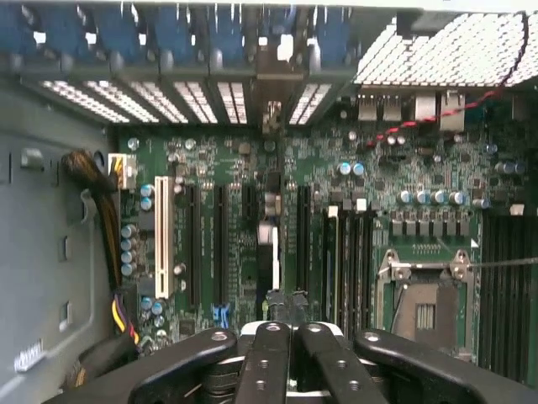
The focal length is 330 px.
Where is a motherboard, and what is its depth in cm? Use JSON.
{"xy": [378, 220], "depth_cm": 25.0}
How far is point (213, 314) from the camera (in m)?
0.24
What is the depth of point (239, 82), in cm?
14.8
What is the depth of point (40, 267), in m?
0.17
